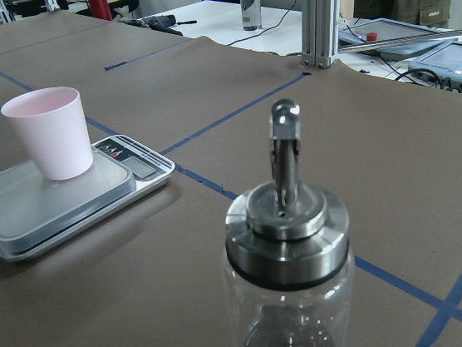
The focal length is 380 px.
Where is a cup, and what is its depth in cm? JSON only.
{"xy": [45, 116], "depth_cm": 37.2}
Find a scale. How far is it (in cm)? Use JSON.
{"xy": [37, 212], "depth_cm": 38.9}
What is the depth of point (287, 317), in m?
0.159
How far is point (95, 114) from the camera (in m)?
0.660
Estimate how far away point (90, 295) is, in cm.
34.6
